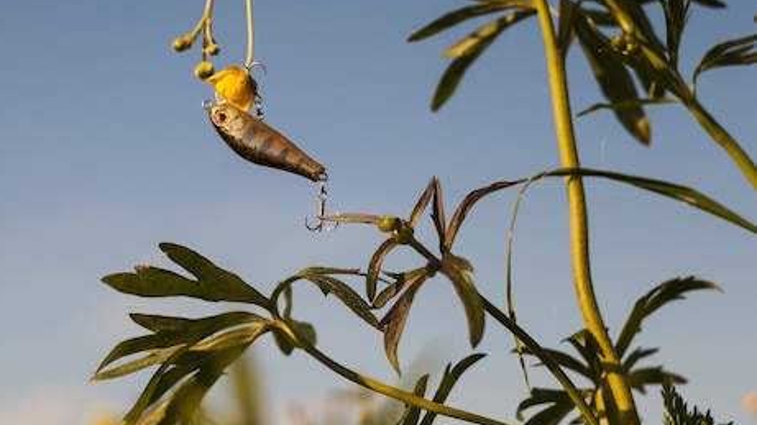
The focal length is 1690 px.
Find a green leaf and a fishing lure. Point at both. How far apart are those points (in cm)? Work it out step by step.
Green leaf: at (171, 335), depth: about 50.9 cm
Fishing lure: at (261, 141), depth: about 53.0 cm
Difference in the image plane: about 6.5 cm
Depth difference = 53.0 - 50.9 = 2.1 cm
Distance = sqrt(difference in the image plane^2 + depth difference^2) = sqrt(6.5^2 + 2.1^2) = 6.8 cm
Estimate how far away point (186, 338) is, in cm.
50.7
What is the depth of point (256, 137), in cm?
53.1
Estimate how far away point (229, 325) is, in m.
0.506
